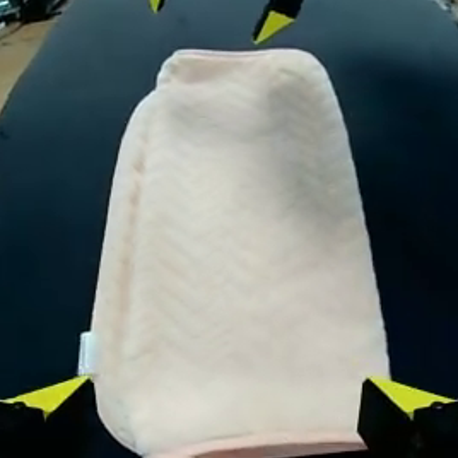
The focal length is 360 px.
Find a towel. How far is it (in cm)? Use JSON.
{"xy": [234, 250], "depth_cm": 24.5}
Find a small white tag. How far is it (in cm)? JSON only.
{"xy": [84, 351], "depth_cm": 22.9}
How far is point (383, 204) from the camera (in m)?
0.297
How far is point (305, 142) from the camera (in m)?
0.282
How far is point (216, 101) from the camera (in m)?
0.297
